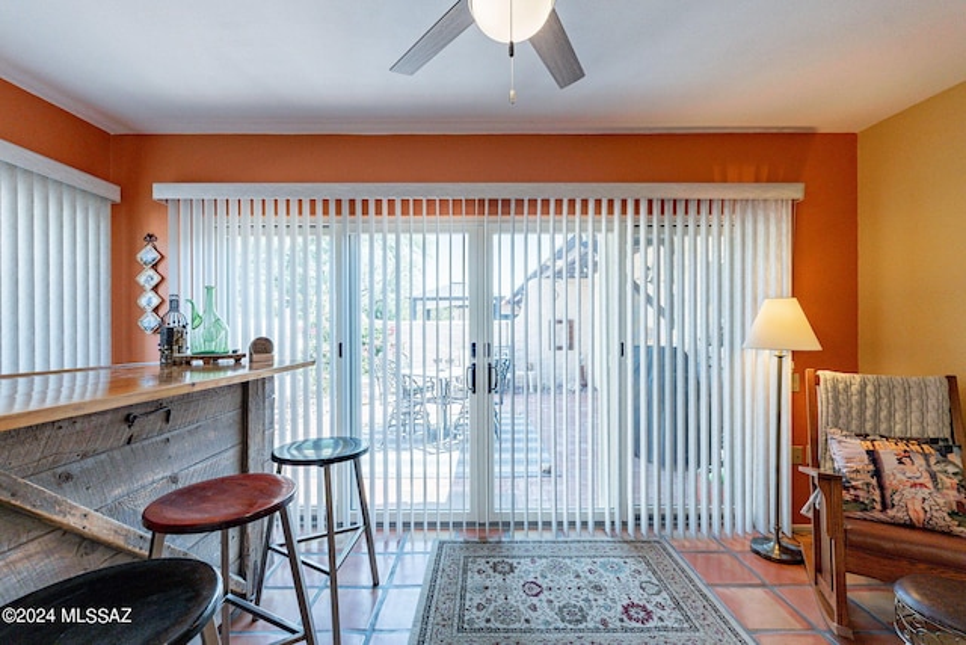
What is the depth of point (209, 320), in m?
2.121
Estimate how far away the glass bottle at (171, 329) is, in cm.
200.6
